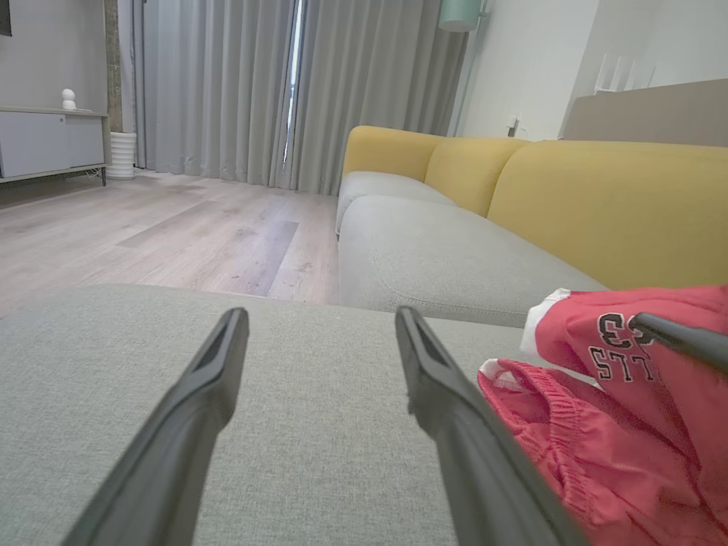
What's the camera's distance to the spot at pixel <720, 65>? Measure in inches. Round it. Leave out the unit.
55
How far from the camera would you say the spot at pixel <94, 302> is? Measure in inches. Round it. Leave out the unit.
15
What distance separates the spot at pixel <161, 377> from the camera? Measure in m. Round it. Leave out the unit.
0.27
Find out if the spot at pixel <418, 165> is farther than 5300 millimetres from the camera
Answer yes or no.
No.
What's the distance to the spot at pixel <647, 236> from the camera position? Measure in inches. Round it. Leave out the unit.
34
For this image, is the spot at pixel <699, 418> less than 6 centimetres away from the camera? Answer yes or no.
No.
